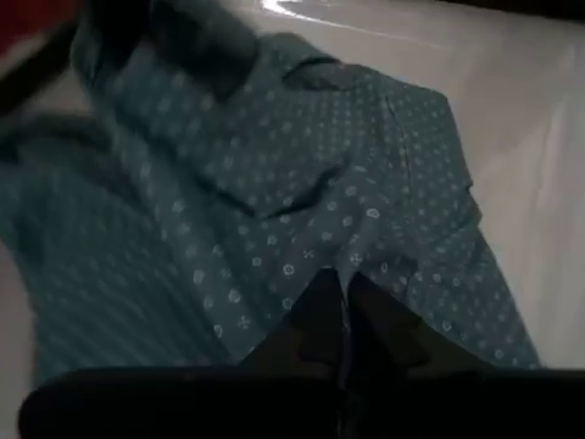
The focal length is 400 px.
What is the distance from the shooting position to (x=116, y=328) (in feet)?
0.629

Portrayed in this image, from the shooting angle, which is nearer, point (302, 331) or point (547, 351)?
point (302, 331)

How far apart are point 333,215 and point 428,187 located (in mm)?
65

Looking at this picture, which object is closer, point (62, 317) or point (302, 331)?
point (302, 331)

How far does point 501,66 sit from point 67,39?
34.8cm

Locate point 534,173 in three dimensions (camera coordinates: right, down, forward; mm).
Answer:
(151, -29, 237)

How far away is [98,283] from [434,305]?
16.3 cm

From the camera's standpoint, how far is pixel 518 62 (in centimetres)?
30.0

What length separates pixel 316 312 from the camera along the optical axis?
0.078m

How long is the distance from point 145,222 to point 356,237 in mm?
112

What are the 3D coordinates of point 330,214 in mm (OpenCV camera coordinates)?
(17, -2, 176)

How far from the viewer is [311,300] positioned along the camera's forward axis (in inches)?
3.33

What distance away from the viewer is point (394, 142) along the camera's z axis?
217mm

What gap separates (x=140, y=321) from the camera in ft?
0.630

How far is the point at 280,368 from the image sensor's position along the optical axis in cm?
5.7

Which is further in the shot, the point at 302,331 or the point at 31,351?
the point at 31,351

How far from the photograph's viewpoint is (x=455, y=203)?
0.207 m
